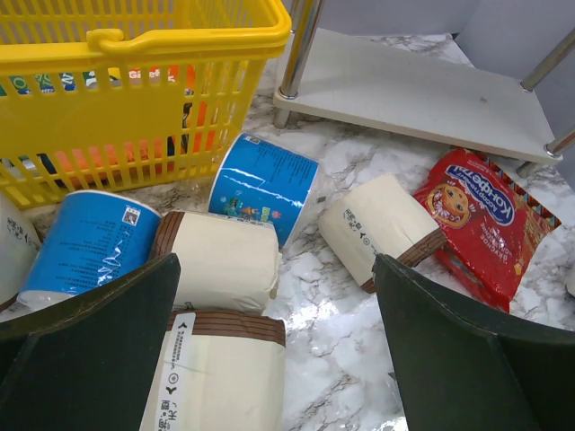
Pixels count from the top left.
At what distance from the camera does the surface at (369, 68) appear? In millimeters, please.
588 millimeters.

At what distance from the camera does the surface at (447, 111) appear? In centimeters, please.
58.2 centimeters.

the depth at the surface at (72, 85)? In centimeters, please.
28.2 centimeters.

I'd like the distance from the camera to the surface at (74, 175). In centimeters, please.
37.8 centimeters.

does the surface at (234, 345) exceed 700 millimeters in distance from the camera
No.

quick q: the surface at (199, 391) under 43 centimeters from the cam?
Yes.

